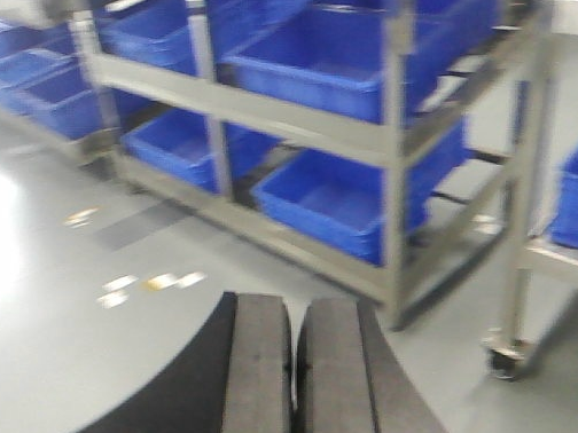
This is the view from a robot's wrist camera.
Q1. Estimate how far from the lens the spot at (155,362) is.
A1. It's about 147.3 cm away.

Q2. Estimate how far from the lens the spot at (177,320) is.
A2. It's about 161.7 cm away.

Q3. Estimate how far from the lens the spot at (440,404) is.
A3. It's about 130.0 cm away.

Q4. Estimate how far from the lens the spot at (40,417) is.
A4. It's about 134.2 cm away.

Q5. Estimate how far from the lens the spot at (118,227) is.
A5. It's about 209.5 cm away.

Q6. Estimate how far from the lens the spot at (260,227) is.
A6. It's about 173.7 cm away.

